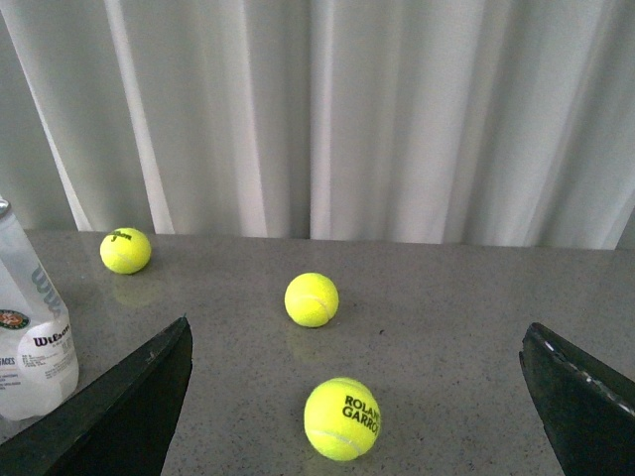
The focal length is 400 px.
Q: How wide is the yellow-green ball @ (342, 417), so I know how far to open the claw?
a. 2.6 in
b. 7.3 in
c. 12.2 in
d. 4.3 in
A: a.
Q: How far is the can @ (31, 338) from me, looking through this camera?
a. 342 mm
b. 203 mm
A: a.
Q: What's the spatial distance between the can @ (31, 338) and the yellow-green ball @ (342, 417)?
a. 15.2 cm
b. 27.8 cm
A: b.
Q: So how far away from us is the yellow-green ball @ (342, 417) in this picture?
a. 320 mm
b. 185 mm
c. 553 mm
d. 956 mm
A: a.
